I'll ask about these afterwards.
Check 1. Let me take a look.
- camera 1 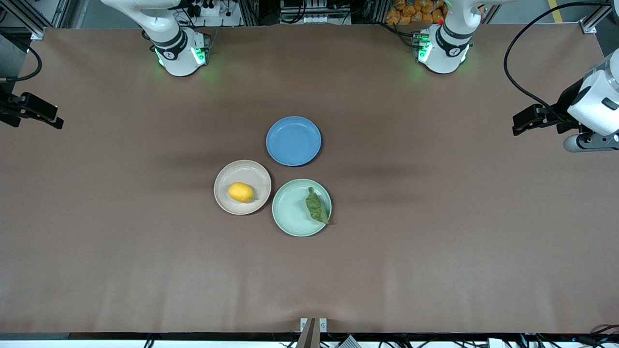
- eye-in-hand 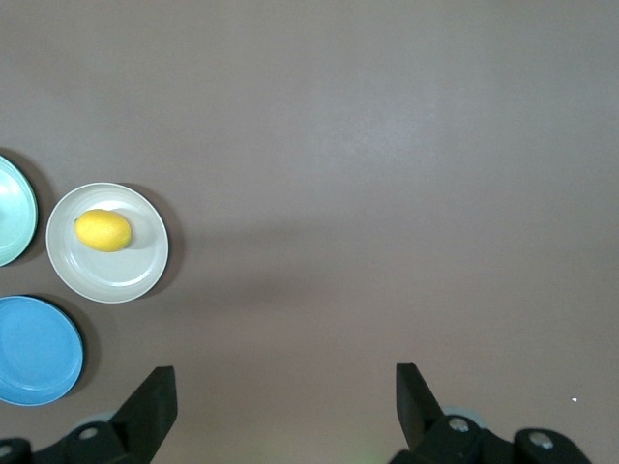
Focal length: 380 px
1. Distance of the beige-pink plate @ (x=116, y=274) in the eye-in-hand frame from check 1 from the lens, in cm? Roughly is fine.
61 cm.
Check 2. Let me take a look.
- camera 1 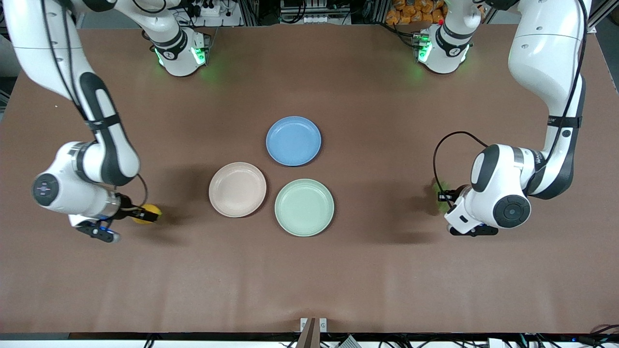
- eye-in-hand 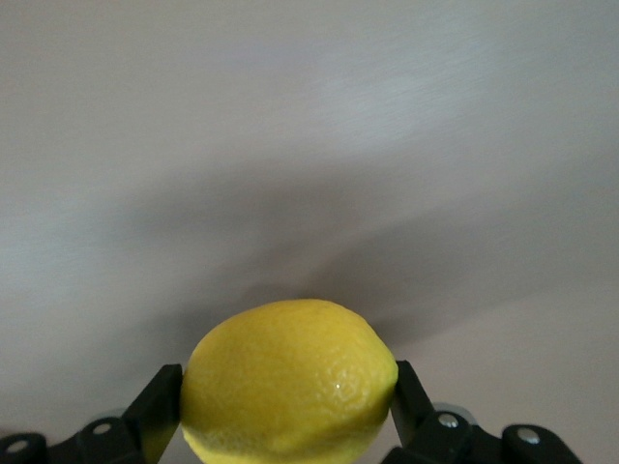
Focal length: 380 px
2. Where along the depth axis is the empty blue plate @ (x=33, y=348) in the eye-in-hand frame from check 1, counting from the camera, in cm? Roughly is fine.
Maybe 64 cm.
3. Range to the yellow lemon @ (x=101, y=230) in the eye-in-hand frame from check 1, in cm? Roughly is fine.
Maybe 55 cm.
